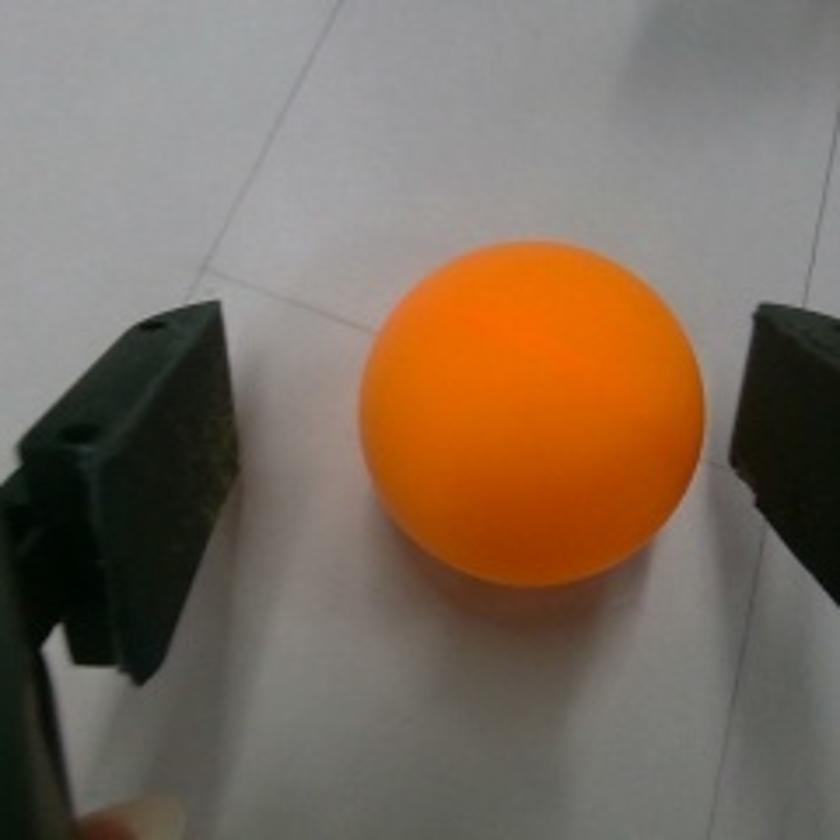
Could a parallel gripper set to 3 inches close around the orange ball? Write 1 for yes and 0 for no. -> 1
